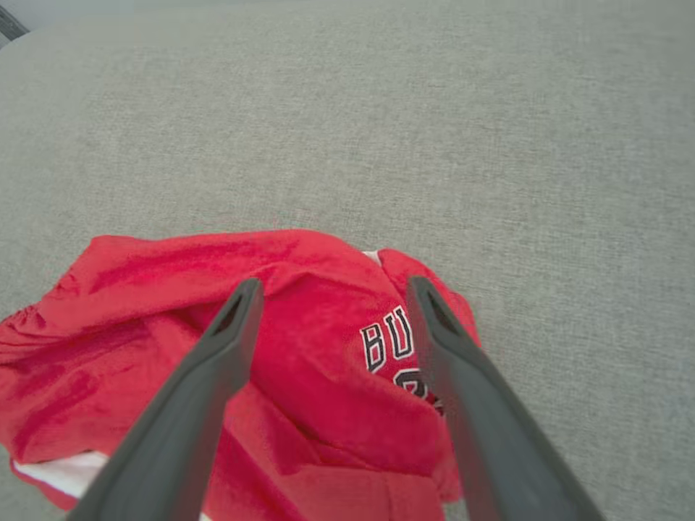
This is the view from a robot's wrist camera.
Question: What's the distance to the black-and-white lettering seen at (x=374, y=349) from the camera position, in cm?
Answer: 16.3

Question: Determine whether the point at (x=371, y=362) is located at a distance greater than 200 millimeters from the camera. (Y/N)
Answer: N

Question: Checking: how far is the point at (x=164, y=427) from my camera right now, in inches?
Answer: 2.4

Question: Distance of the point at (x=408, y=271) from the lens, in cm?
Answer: 17.8

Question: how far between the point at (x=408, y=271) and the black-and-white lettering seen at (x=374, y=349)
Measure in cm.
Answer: 4.2

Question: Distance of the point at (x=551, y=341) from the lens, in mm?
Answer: 178

